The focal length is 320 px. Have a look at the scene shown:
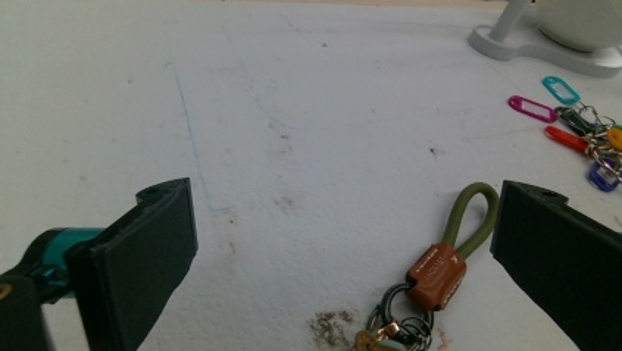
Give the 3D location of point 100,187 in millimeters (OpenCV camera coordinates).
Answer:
(-116, 6, 175)

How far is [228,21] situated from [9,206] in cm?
24.0

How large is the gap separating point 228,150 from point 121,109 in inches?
3.12

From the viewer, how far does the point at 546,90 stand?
0.353 metres

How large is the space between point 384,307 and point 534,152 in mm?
215

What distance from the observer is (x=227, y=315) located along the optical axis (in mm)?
146

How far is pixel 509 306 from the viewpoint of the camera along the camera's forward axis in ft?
0.575

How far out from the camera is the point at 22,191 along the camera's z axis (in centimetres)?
16.5

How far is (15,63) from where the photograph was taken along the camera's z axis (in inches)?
8.75

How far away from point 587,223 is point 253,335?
0.129 m

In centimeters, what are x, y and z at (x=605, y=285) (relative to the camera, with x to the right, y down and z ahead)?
(6.0, 2.2, 6.4)

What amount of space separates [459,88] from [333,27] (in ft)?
0.489

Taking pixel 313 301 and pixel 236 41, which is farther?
pixel 236 41

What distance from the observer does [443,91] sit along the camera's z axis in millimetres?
306

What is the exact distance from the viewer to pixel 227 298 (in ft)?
0.494

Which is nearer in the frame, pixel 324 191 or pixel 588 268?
pixel 588 268

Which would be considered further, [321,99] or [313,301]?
[321,99]

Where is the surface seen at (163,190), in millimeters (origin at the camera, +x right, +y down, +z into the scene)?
(-40, 4, 87)

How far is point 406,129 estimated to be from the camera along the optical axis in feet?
0.846

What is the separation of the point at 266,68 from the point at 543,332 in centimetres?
26.3

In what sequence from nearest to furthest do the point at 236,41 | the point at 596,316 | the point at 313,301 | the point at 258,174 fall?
1. the point at 596,316
2. the point at 313,301
3. the point at 258,174
4. the point at 236,41

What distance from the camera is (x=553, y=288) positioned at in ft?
0.249

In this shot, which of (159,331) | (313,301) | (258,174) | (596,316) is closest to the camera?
(596,316)
